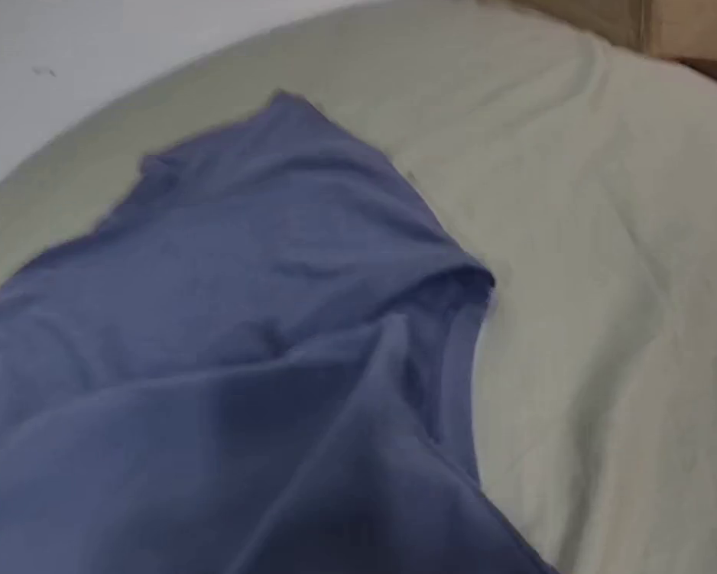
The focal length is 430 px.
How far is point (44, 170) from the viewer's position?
2.107 feet

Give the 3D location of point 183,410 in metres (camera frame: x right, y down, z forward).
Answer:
(-0.091, 0.059, 0.205)

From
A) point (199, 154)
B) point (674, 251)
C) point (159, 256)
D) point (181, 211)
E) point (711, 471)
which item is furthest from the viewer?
point (199, 154)

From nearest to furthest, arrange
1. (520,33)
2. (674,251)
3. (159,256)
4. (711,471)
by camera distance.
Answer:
1. (711,471)
2. (674,251)
3. (159,256)
4. (520,33)

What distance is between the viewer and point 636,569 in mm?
98

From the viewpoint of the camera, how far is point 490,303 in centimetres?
18.7

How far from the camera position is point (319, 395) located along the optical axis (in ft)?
0.642

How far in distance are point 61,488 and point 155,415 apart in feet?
0.216

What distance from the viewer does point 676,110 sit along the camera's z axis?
29.1cm

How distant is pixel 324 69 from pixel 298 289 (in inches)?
14.73

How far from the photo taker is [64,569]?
0.471 feet

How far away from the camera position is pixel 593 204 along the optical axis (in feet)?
0.723

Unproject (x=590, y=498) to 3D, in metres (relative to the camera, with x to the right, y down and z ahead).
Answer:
(0.079, 0.067, 0.119)

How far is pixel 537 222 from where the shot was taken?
218mm

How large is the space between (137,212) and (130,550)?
0.869 ft

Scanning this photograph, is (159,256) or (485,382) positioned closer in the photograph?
(485,382)

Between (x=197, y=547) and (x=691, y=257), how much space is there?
0.277 meters

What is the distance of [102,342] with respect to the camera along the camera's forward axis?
23.3cm

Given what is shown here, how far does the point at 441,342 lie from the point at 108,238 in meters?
0.287

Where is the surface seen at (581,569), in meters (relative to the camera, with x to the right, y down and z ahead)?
(0.072, 0.085, 0.104)

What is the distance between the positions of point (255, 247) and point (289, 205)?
3.6cm

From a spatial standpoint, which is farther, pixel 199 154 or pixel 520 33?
pixel 520 33

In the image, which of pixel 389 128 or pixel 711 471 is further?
pixel 389 128
